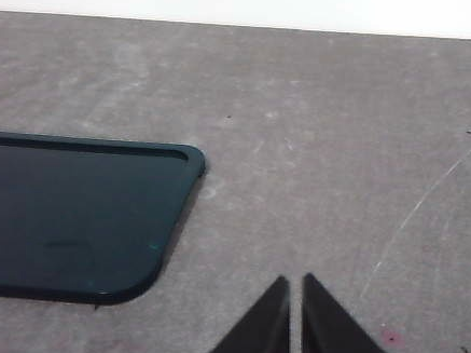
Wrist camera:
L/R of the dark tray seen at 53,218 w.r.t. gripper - Left.
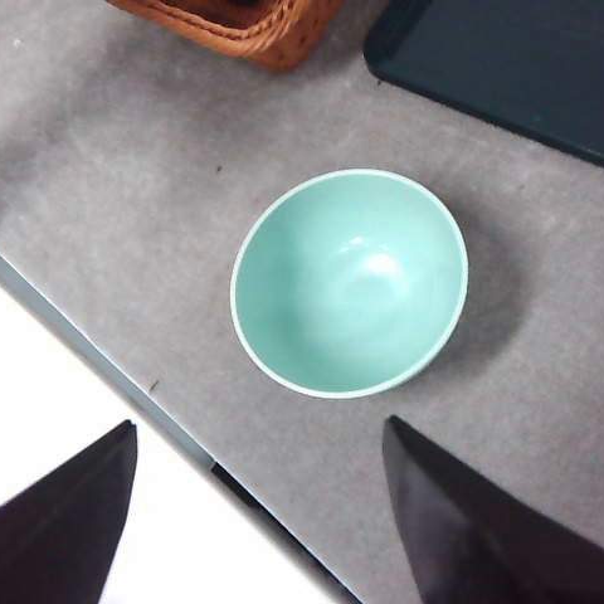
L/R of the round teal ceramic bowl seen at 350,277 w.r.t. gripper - Right.
